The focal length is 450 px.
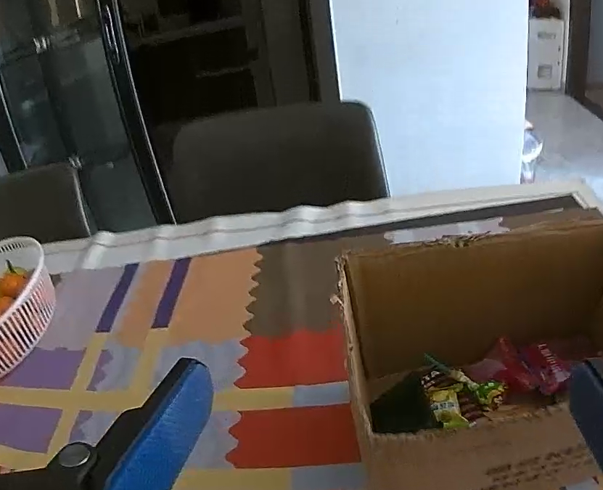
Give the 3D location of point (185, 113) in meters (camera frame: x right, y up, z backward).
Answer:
(-0.952, 1.022, -3.373)

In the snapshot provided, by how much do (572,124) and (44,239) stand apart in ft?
9.699

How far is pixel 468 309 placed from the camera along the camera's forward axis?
331 millimetres

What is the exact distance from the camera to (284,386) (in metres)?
0.410

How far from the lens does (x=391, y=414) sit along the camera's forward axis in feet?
1.108

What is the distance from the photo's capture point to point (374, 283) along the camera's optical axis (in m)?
0.317

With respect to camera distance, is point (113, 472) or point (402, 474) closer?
point (113, 472)

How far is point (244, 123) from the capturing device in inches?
29.54

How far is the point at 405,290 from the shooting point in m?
0.319

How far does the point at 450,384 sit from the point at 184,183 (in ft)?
1.939

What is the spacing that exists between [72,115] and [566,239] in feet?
5.788

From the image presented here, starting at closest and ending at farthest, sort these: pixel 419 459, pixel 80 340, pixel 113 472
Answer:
pixel 113 472, pixel 419 459, pixel 80 340

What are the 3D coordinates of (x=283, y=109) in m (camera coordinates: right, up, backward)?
(-0.037, 0.234, -0.752)

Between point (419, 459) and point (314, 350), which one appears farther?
point (314, 350)

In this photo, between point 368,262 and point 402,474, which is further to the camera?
point 368,262

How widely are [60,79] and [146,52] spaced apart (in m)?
1.909

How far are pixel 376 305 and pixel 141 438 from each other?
0.261 meters

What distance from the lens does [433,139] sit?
1.363 m

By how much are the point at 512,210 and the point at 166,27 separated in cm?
324.4

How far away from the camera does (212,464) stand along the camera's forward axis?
0.352 meters

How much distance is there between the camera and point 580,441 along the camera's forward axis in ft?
0.665

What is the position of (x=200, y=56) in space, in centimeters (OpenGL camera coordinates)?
(-81.4, 140.4, -312.8)

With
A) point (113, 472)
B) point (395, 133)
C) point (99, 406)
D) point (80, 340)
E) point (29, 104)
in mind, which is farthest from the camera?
point (29, 104)
